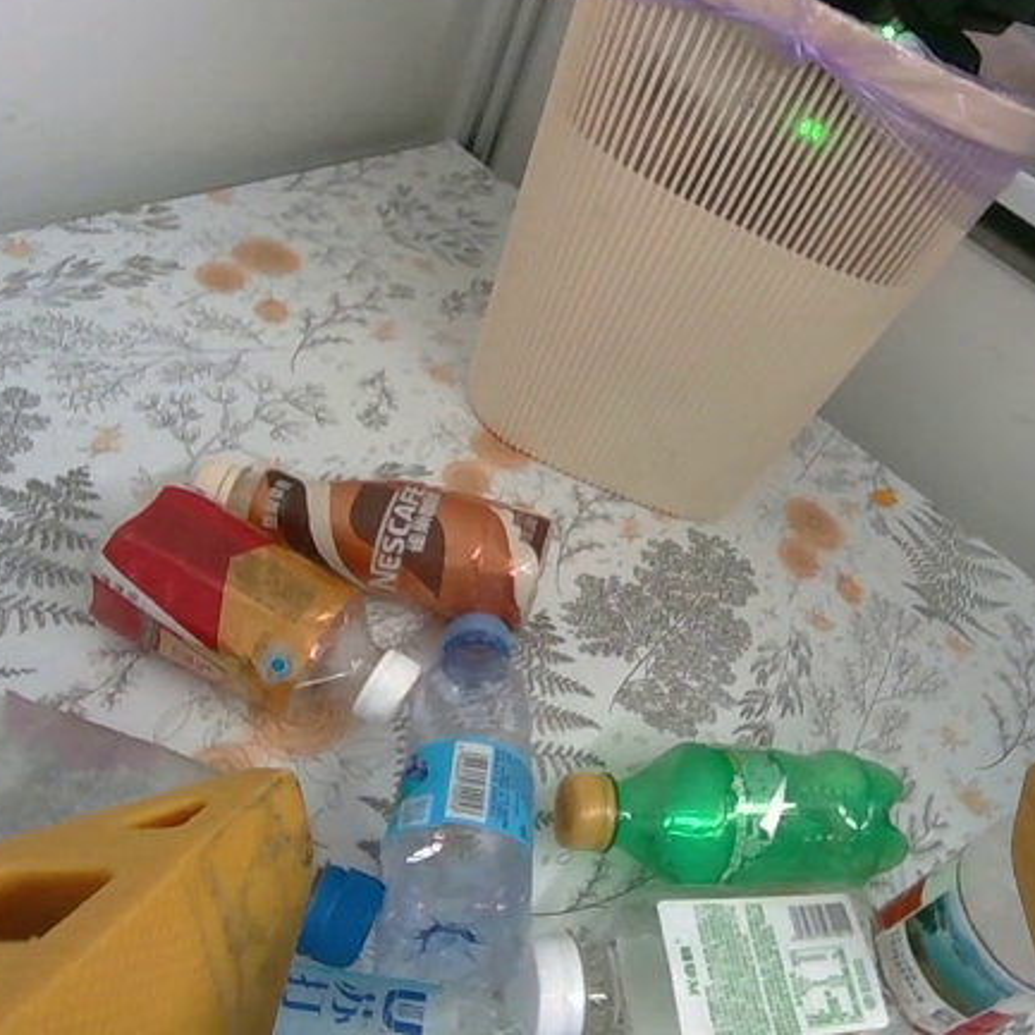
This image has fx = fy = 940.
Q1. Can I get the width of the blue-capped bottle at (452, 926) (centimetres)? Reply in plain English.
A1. To fit around the blue-capped bottle at (452, 926), the fingers should spread 5 cm.

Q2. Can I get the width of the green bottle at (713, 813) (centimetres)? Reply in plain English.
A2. To fit around the green bottle at (713, 813), the fingers should spread 5 cm.

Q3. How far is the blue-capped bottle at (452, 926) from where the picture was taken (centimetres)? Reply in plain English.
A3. The distance from the camera to the blue-capped bottle at (452, 926) is 31 cm.

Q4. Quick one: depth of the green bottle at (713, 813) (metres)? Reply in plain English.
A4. From the lens, the green bottle at (713, 813) is about 0.38 m away.

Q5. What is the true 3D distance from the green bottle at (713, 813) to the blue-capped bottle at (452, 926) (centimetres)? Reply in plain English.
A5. The green bottle at (713, 813) and the blue-capped bottle at (452, 926) sit about 12 cm from each other.

